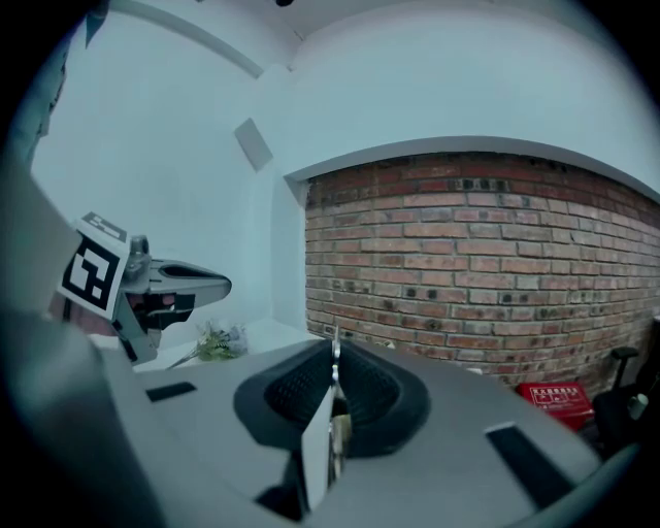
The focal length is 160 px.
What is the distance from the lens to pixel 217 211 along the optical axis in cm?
55.0

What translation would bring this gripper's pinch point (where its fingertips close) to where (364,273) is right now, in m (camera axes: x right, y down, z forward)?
(0.137, -0.010, 0.538)

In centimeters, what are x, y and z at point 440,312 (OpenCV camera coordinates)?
(40.0, 18.4, 50.0)

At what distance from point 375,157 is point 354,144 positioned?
96mm

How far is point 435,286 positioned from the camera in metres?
0.510

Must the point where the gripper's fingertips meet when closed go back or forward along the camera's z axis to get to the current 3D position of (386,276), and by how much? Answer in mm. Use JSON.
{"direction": "forward", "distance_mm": 495}

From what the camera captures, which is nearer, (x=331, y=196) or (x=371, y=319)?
(x=371, y=319)

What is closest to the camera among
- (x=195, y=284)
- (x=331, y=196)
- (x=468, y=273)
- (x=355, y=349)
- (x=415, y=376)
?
(x=415, y=376)

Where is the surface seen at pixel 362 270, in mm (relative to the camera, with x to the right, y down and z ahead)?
(122, 30, 649)

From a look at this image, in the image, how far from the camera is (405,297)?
0.564 m

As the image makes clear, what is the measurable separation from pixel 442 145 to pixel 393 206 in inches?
11.40

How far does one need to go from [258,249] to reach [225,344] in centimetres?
44.2

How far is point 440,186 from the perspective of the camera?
1.581 ft

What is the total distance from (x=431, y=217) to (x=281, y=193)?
0.643m

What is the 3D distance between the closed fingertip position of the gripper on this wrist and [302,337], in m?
0.457

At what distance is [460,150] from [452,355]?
0.765 m

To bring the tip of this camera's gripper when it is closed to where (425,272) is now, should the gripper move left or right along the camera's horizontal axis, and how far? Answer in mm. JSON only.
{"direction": "right", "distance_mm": 346}

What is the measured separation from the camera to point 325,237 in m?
0.735

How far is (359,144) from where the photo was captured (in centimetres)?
47.6

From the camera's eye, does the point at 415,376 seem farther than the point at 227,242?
No

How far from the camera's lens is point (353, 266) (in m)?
0.670

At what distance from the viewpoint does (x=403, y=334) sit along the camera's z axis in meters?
0.568

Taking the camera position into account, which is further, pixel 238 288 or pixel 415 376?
pixel 238 288

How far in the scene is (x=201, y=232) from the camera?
0.501 meters

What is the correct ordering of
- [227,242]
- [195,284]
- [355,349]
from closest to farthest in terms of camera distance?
[355,349] < [195,284] < [227,242]

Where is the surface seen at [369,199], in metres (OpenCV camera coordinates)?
(0.152, -0.272, 0.622)

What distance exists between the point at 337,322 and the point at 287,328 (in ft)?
0.825
